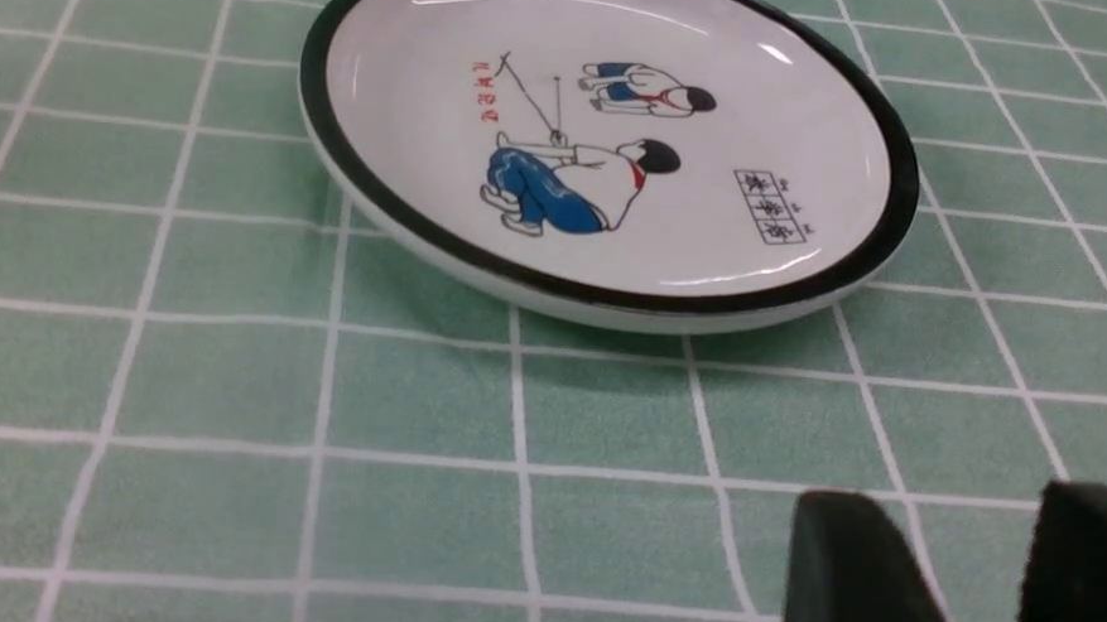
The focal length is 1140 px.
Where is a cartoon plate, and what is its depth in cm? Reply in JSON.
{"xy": [593, 27], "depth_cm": 41.1}
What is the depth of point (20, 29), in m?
0.366
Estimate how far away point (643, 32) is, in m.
0.413
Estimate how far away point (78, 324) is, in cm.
28.3
